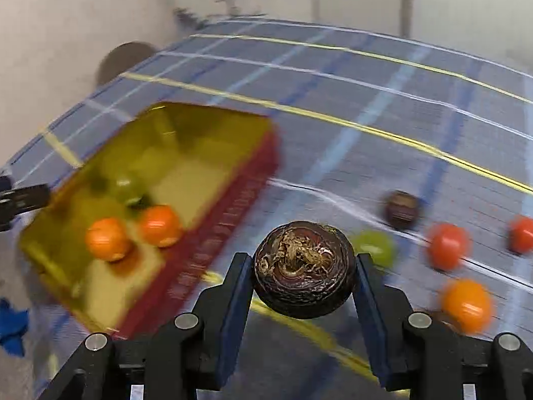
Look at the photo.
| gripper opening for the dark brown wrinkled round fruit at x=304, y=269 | 36 mm. |
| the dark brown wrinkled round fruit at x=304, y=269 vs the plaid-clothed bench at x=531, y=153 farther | The plaid-clothed bench. |
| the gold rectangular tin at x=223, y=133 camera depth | 329 mm. |
